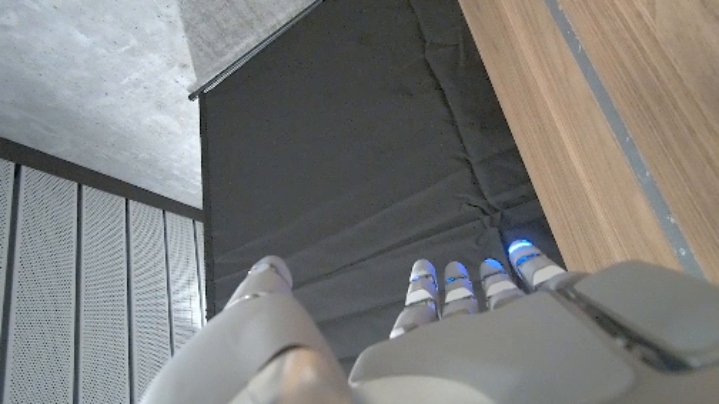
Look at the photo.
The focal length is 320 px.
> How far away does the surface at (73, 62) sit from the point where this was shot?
103.2 cm.
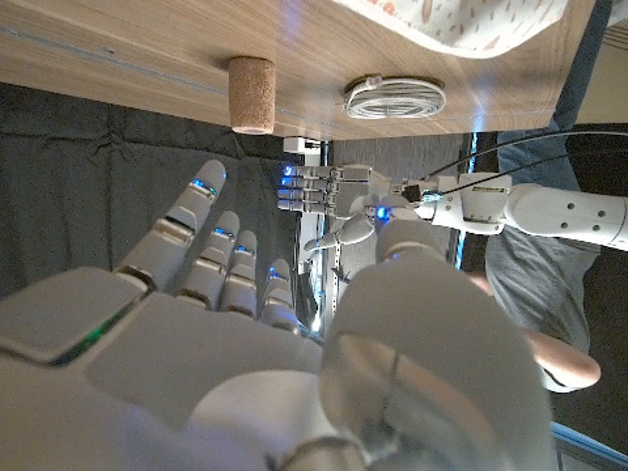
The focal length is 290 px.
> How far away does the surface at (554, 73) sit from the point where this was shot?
42.1 cm.
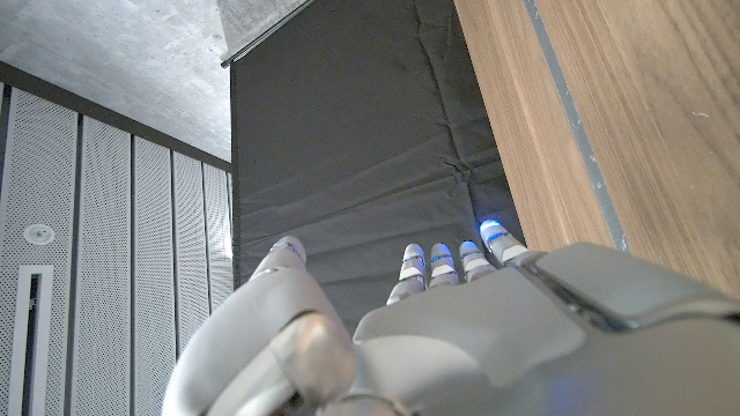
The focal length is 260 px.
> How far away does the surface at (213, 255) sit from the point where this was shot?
163.5 cm.
